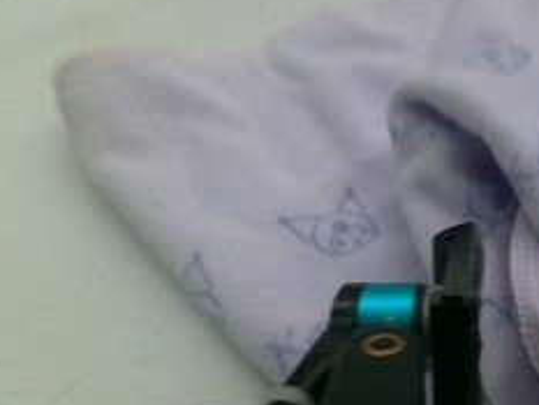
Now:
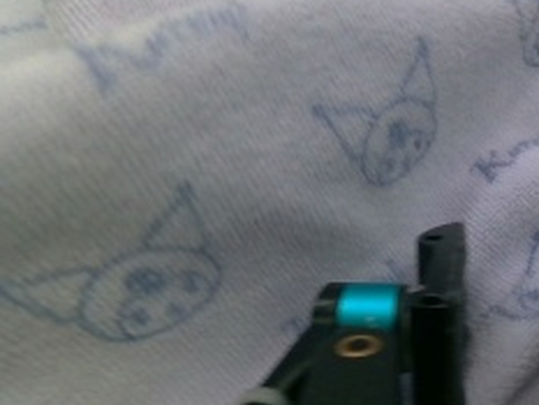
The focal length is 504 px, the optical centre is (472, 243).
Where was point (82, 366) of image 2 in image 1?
out of view
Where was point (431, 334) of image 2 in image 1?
on the gripper
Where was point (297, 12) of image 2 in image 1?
out of view
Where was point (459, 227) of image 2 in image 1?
moved
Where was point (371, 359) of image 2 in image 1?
on the gripper
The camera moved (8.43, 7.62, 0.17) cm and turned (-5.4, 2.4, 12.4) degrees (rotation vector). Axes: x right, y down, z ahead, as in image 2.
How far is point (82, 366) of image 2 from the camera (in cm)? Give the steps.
Same point in image 1: out of view, so can't triangulate
Estimated depth ≈ 9.1 cm
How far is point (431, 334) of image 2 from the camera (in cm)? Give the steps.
Same point in image 1: it moves with the camera, so can't triangulate
Estimated depth ≈ 7.7 cm
